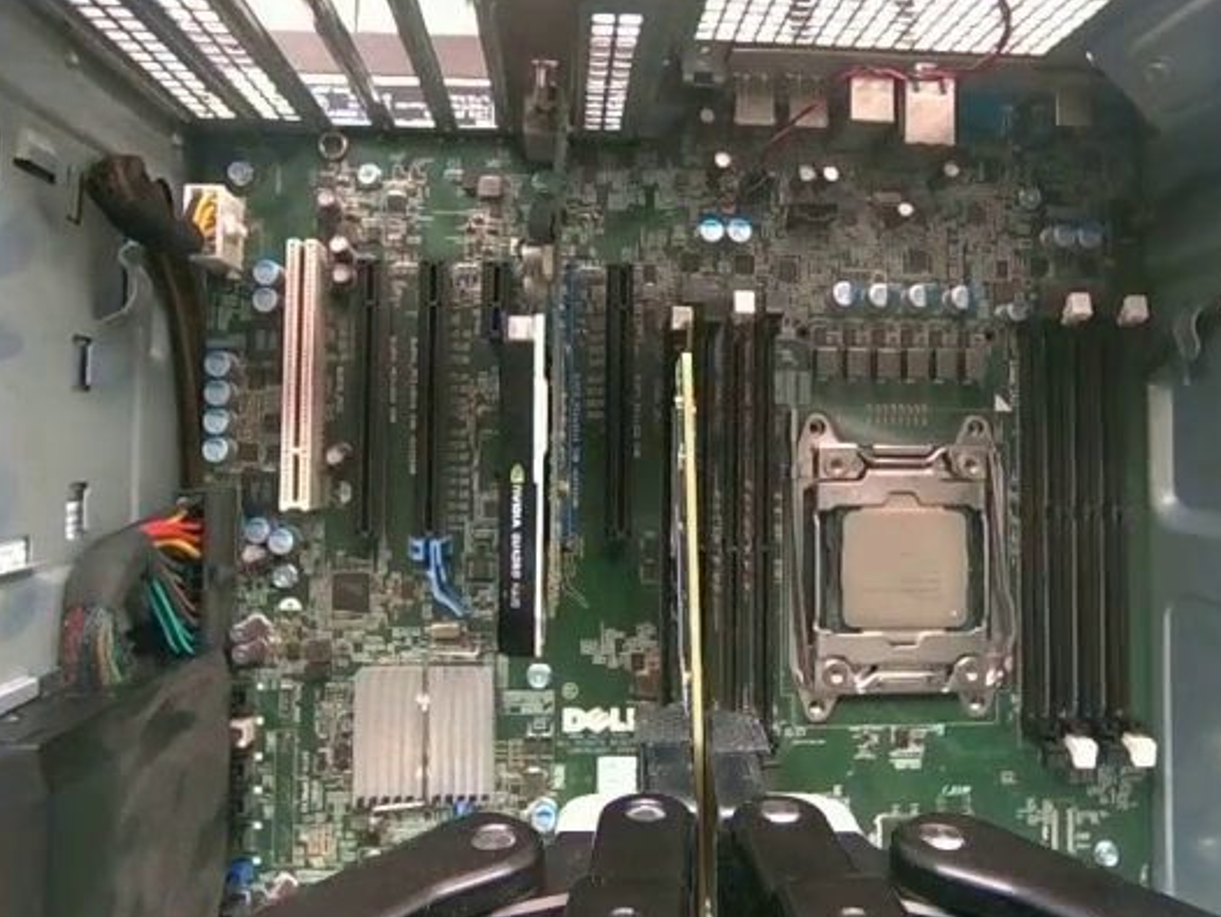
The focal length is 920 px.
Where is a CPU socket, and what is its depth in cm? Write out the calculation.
Pixel: (901, 593)
Edge pixels: (898, 446), (905, 692)
Span in pixels = sqrt((905 - 898)**2 + (692 - 446)**2) = 246 px
Actual span ~ 8.2 cm
Depth = focal length * actual span / span in pixels = 920 * 8.2 / 246 = 30.7 cm
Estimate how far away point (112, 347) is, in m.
0.254
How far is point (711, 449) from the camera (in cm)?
30.9
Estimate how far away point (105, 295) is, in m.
0.251
